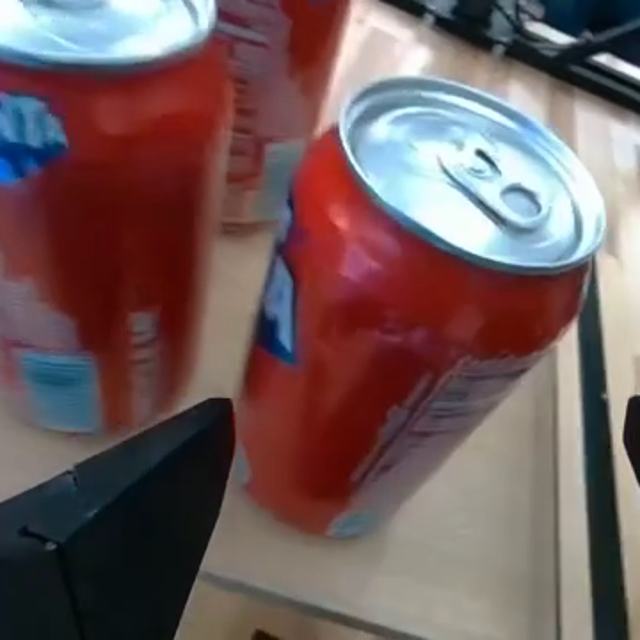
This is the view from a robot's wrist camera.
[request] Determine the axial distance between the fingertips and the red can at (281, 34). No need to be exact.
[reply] 0.10 m from the fingertips.
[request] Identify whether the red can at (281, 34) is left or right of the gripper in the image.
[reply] Left, no doubt.
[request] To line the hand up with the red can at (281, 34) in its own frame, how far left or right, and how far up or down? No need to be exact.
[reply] Move 0.04 m to the left and 0.08 m up.
